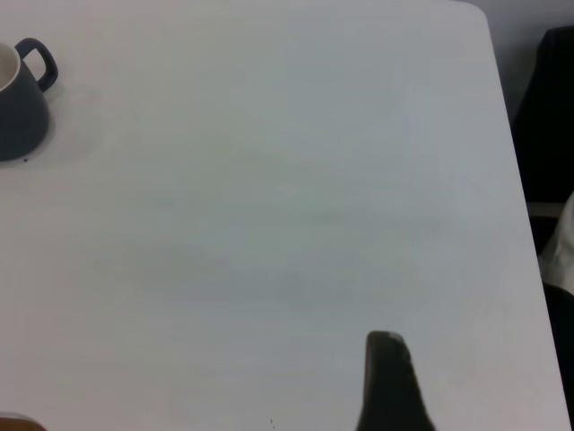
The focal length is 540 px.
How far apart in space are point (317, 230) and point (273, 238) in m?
0.045

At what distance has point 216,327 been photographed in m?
0.476

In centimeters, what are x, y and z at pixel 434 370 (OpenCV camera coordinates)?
(13.0, 12.9, 47.0)

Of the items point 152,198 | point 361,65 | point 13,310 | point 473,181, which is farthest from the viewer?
point 361,65

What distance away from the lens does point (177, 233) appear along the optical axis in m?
0.519

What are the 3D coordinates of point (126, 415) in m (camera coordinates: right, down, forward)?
(-0.124, 0.155, 0.436)

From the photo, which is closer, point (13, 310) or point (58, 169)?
point (13, 310)

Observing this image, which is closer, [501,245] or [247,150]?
[501,245]

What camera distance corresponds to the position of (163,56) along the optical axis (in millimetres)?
632

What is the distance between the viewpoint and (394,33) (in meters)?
0.677

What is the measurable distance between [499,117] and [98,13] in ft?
1.588

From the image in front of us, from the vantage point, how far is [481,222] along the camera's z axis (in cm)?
54.8

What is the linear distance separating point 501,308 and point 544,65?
504 mm

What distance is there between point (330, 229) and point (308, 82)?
0.194 m

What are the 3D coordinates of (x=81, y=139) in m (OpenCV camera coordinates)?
(-0.207, -0.083, 0.565)

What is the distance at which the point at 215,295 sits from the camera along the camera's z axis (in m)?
0.490

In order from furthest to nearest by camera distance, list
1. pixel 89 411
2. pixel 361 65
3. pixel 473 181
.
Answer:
pixel 361 65, pixel 473 181, pixel 89 411

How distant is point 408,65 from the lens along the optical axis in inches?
25.66

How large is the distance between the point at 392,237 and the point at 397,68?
0.229 metres

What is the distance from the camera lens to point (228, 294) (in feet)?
1.614

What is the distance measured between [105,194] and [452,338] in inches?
13.84

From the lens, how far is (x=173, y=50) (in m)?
0.638

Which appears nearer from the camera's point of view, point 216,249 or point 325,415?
point 325,415
